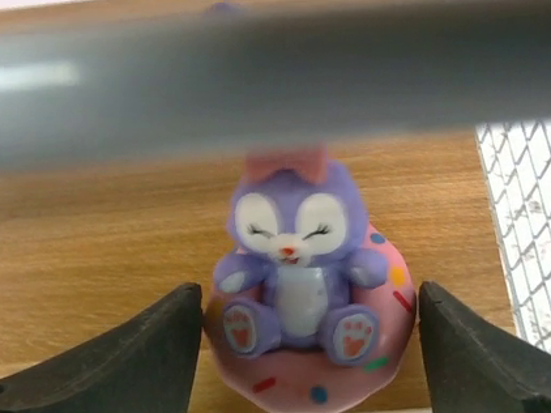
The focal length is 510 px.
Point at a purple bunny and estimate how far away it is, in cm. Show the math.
Location: (297, 229)
Edge pixels: (229, 254), (386, 266)
Size in pixels = sqrt((386 - 229)^2 + (266 - 254)^2) = 157 px
Real size ≈ 4.1 cm
Depth = focal length * real size / size in pixels = 510 * 4.1 / 157 = 13.3 cm
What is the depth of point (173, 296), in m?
0.130
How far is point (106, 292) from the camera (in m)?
0.174
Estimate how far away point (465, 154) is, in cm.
18.5
